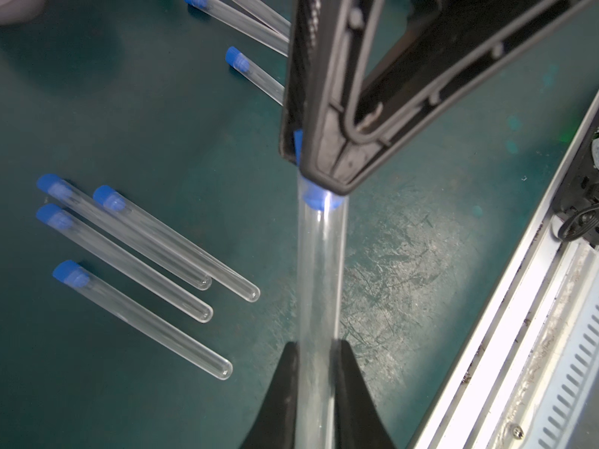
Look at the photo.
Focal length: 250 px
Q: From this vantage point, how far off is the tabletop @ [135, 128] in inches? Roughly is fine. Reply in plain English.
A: The distance between the lens and the tabletop @ [135, 128] is 9 inches.
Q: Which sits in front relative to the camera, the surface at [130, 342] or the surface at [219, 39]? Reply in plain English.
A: The nearer to the camera, of the surface at [130, 342] and the surface at [219, 39], is the surface at [130, 342].
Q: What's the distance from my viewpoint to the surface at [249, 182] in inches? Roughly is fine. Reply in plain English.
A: Relative to the camera, the surface at [249, 182] sits at a depth of 9 inches.
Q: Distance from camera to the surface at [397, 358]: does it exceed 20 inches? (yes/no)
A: no
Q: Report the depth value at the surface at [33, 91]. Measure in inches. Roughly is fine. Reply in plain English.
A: In camera coordinates, the surface at [33, 91] has a depth of 9 inches.
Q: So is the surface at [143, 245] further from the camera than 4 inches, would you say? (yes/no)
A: yes
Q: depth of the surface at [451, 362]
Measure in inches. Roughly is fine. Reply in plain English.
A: In this image, the depth of the surface at [451, 362] is roughly 9 inches.
